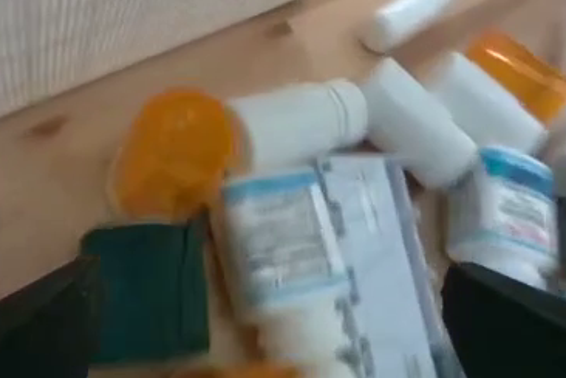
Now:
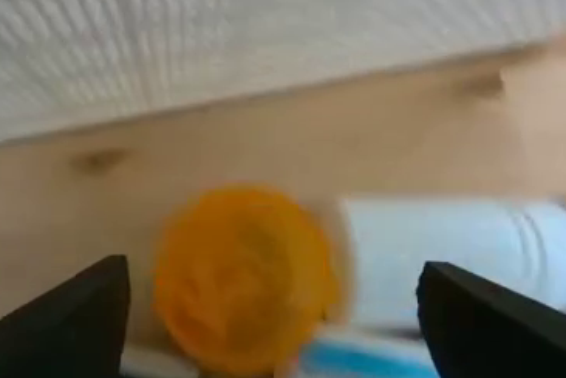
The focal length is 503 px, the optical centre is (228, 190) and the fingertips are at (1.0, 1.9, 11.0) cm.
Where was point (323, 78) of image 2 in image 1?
[185, 39]
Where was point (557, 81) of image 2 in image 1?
[318, 19]
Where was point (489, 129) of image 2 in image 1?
[290, 54]
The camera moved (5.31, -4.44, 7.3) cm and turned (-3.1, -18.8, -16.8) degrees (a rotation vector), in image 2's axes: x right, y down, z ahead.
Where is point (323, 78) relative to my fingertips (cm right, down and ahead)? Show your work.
In image 1: (185, 39)
Lens distortion: small
With the camera's turn undone = (185, 39) rotated by (3.1, 18.8, 16.8) degrees = (404, 21)
Shift in x = 404 − 323 = 81 px
Pixels from centre = 404 − 228 = 176 px
Depth = (focal length × move right − pixels from centre × move ahead) / shift = (503 × 5.31 − 176 × 7.3) / 81 = (2670.93 − 1284.8) / 81 = 1386.13 / 81 = 17.1 cm
Right of the camera = (x − centre x) × depth / focal length = (323 − 228) × 17.1 / 503 = 3.2 cm
Down from the camera = (y − centre y) × depth / focal length = (78 − 190) × 17.1 / 503 = -3.8 cm
Offset = (right, down, depth) − fingertips = (3.2, -3.8, 17.1) − (1.0, 1.9, 11.0) = (2.2, -5.7, 6.1) cm
If I closed now, would that point be between the fingertips? no
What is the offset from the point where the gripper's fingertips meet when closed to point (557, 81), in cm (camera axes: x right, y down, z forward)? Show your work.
In image 1: (318, 19)
Lens distortion: small
With the camera's turn undone = (318, 19) rotated by (3.1, 18.8, 16.8) degrees = (569, 27)
Shift in y = 27 − 81 = -54 px
Pixels from centre = 27 − 190 = -163 px
Depth = (focal length × move down − pixels from centre × move ahead) / shift = (503 × (-4.44) − (-163) × 7.3) / (-54) = (-2233.32 − (-1189.9)) / (-54) = -1043.42 / (-54) = 19.3 cm
Right of the camera ≈ 12.8 cm
Down from the camera ≈ -4.3 cm
Offset = (right, down, depth) − fingertips = (12.8, -4.3, 19.3) − (1.0, 1.9, 11.0) = (11.8, -6.2, 8.3) cm
If I closed now, would that point be between the fingertips? no
